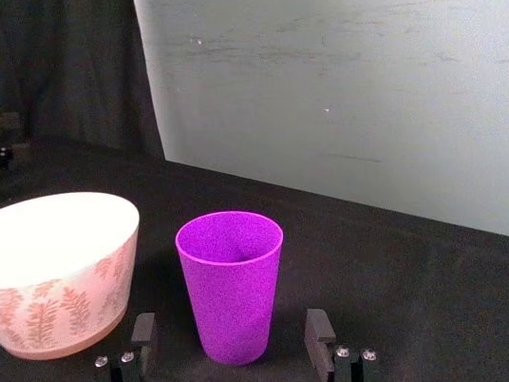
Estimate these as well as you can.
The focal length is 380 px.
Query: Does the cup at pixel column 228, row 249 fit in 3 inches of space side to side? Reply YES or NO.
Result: YES
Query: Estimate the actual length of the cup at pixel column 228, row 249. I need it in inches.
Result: Around 3.9 inches
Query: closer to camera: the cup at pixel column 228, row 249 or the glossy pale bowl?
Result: The glossy pale bowl
